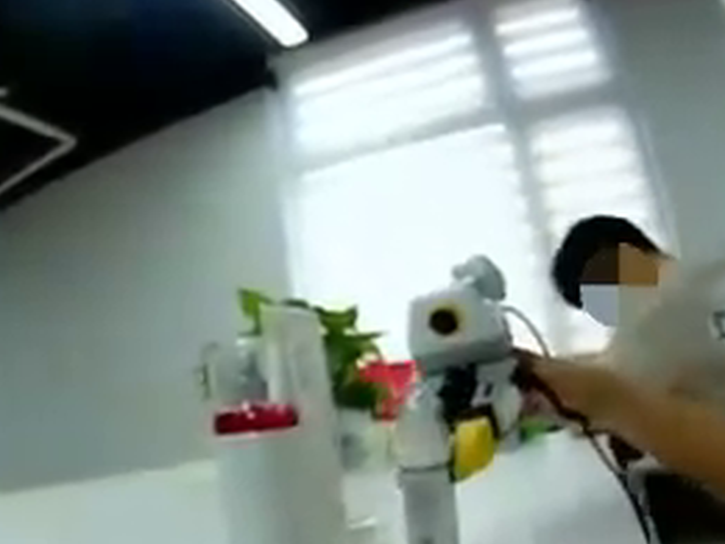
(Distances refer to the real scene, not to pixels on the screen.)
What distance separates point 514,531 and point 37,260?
3.715 m

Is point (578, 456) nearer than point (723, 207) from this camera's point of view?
Yes

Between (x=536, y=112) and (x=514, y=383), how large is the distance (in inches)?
95.86

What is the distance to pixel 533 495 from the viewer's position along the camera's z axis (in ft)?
1.907

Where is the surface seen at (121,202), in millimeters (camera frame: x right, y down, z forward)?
(-1393, -428, 3243)

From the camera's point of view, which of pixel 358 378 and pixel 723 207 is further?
pixel 723 207

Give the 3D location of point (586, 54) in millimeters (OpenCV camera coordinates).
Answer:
(1105, -1042, 2571)

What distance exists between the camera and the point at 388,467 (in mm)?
998

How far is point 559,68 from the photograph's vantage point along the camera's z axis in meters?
2.609

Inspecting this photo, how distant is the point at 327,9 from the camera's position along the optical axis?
300.5 centimetres

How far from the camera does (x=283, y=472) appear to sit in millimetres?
277

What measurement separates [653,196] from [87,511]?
244.0 cm

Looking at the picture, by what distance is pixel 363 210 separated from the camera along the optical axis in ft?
9.182

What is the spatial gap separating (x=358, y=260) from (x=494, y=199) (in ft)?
2.279

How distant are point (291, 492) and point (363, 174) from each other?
2.626m

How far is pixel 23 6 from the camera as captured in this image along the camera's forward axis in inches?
91.75

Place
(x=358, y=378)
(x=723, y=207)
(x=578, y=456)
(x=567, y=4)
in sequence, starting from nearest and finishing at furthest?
(x=578, y=456) < (x=358, y=378) < (x=723, y=207) < (x=567, y=4)

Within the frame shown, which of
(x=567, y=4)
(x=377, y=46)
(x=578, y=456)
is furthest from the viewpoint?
(x=377, y=46)

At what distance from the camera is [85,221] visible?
332.4 cm

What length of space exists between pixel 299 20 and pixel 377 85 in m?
0.538

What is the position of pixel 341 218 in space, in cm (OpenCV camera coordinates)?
(-9.7, -25.3, 283.4)

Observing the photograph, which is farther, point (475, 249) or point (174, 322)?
point (174, 322)

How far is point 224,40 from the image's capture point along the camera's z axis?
3.027 m
